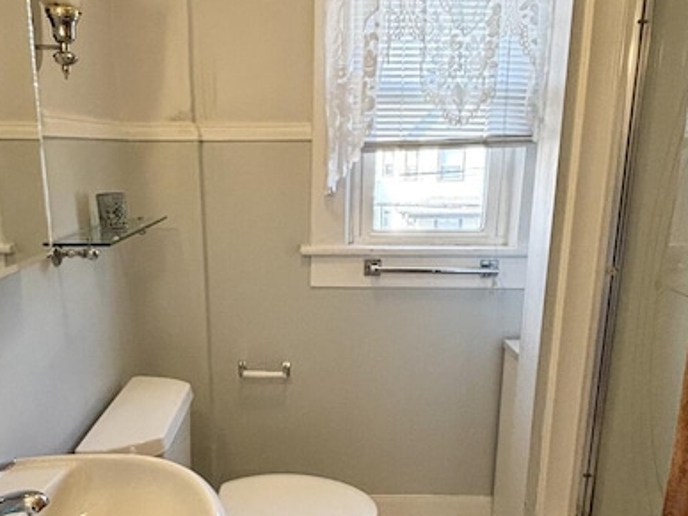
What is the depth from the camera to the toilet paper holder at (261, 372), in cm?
223.8
